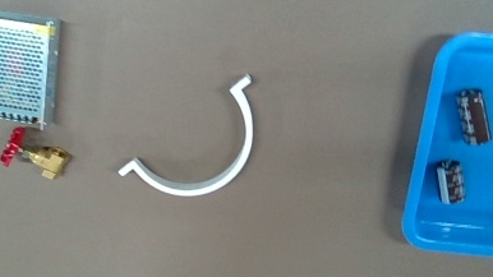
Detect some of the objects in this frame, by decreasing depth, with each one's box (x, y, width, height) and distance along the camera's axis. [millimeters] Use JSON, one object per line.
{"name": "white curved plastic part", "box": [119, 74, 134, 123], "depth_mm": 618}
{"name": "brass valve", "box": [0, 126, 72, 54], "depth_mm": 615}
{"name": "black cylindrical capacitor", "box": [436, 160, 30, 44], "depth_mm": 584}
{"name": "black cylindrical capacitor", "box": [456, 89, 36, 57], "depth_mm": 559}

